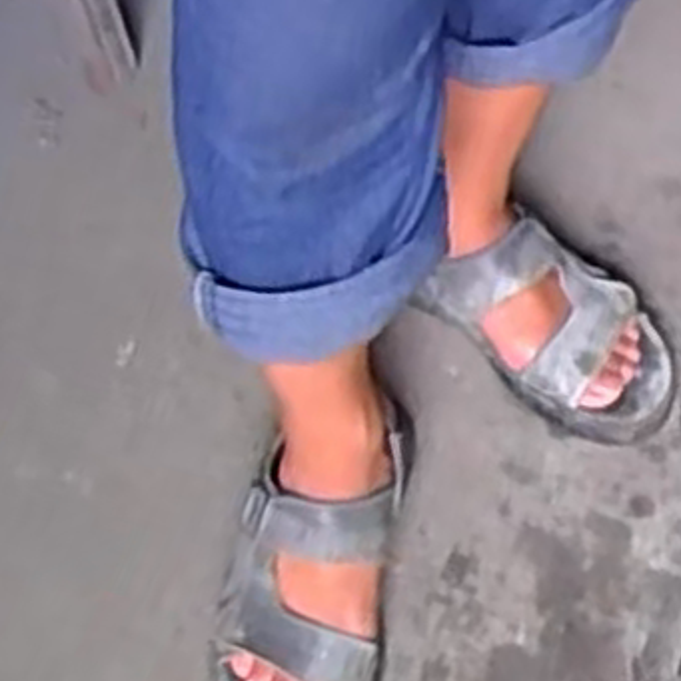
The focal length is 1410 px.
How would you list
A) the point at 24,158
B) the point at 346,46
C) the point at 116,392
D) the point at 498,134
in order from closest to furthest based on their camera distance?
the point at 346,46 < the point at 498,134 < the point at 116,392 < the point at 24,158

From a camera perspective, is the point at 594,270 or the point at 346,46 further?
the point at 594,270

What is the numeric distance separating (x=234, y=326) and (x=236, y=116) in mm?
186

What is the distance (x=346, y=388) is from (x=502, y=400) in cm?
20.1

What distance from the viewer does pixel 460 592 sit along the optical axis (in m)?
0.927

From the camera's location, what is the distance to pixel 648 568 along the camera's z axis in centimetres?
92.8

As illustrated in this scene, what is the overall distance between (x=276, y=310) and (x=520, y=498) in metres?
0.308

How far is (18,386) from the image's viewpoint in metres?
1.018

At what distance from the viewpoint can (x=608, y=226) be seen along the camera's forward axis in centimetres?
107.8

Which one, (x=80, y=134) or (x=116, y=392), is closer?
(x=116, y=392)

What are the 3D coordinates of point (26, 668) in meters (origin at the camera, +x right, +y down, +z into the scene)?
(-0.204, 0.212, 0.916)

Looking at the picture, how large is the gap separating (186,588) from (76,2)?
1.615 feet

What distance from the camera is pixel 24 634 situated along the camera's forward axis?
0.929 metres

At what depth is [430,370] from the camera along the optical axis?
101.3 centimetres

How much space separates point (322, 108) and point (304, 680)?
397 mm

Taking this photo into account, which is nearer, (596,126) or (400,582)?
(400,582)

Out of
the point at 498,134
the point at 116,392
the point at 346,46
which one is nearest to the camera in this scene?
the point at 346,46

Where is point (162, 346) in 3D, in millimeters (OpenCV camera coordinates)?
(-132, 4, 1036)

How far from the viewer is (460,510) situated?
3.144 ft

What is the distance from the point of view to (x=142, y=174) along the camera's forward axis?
115.5 centimetres

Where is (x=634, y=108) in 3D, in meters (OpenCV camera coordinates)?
(0.245, -0.195, 1.188)

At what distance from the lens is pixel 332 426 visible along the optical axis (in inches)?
32.86

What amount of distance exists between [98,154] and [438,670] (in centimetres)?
52.2
